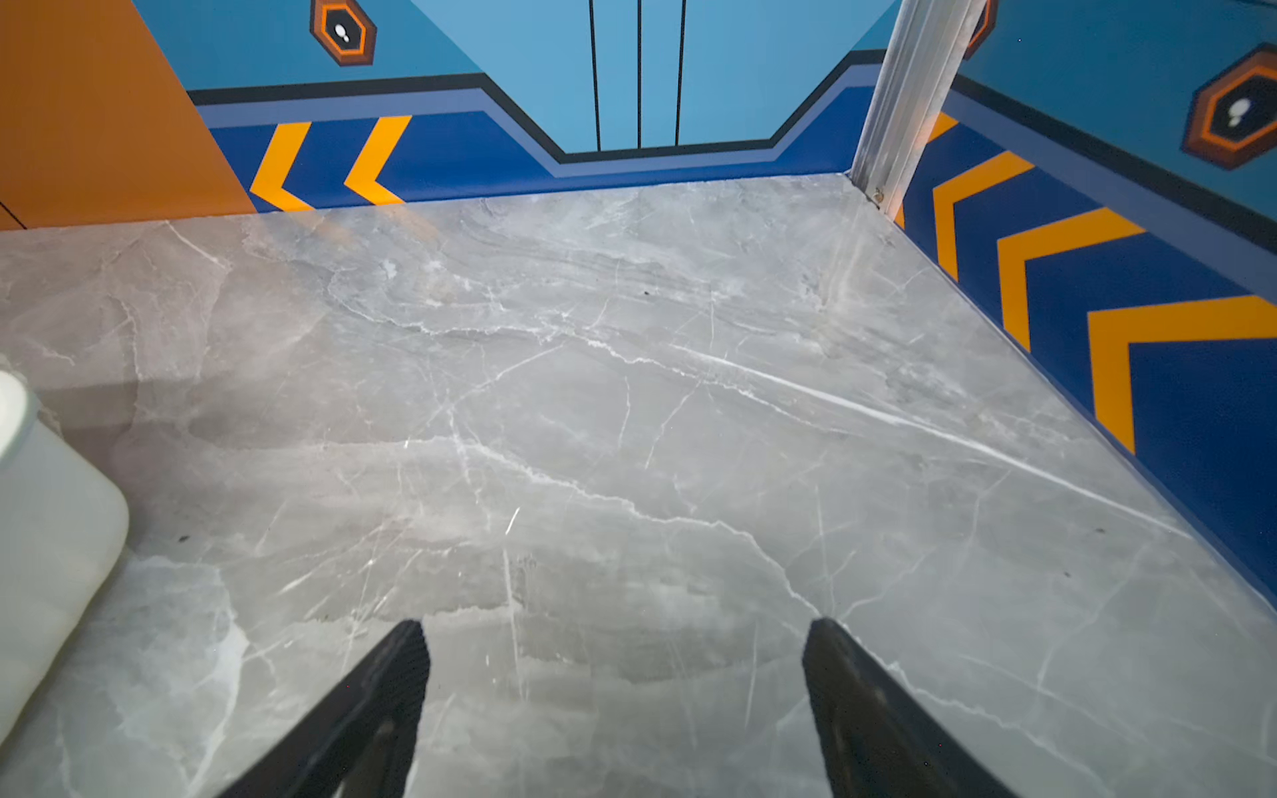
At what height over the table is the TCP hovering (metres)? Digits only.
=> 0.070
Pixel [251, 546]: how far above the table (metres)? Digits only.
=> 0.000
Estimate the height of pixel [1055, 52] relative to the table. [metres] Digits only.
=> 0.096
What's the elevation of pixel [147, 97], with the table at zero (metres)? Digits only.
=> 0.073
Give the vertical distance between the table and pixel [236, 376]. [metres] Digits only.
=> 0.000
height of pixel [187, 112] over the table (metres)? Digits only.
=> 0.062
